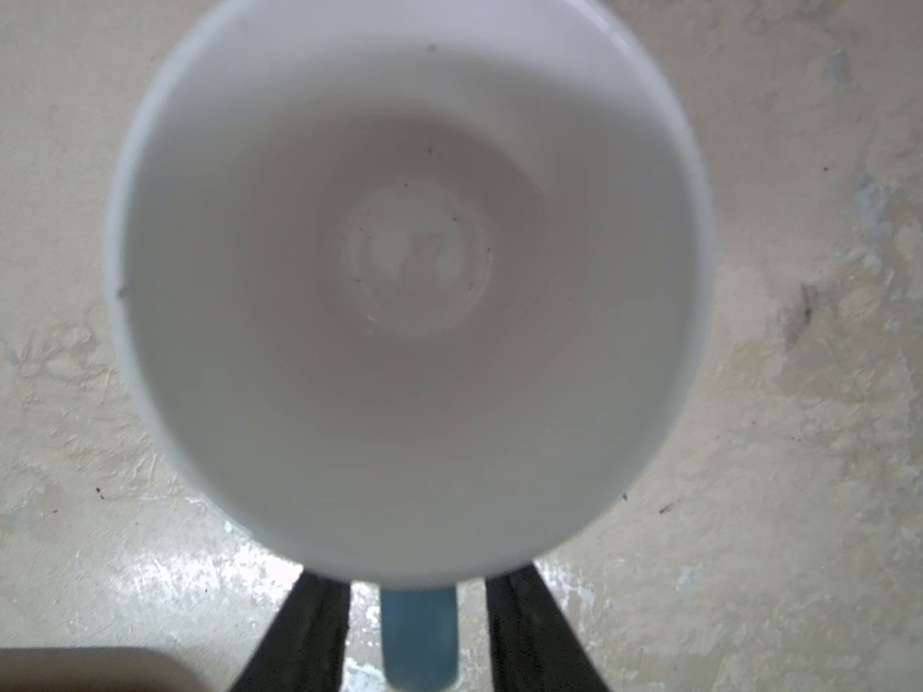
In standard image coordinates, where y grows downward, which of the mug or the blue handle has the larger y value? the blue handle
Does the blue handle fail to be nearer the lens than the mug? no
